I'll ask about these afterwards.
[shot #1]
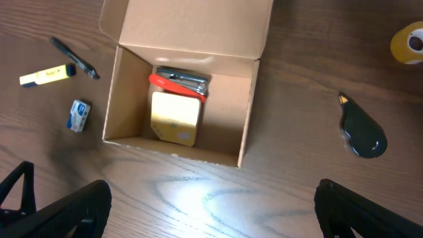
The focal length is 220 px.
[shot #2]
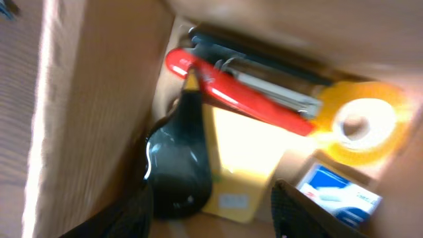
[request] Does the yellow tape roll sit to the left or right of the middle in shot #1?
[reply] Right.
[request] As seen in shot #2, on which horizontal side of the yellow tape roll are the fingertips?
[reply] Left.
